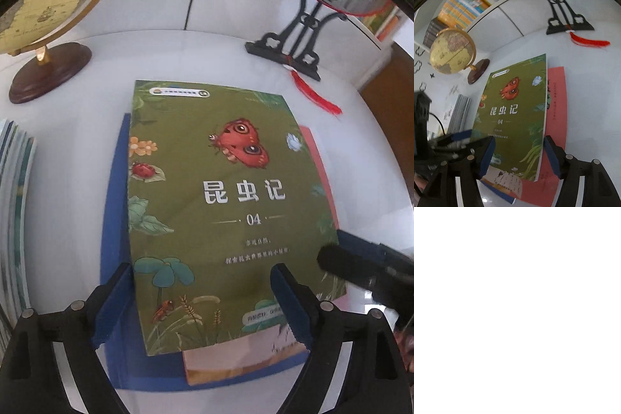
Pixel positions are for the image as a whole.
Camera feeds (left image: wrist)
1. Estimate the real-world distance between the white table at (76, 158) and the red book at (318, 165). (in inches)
9.1
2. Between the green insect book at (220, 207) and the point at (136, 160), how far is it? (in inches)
2.6
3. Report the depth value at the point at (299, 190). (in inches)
6.0
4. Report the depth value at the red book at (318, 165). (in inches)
7.1
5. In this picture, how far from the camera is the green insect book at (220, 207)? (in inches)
5.1
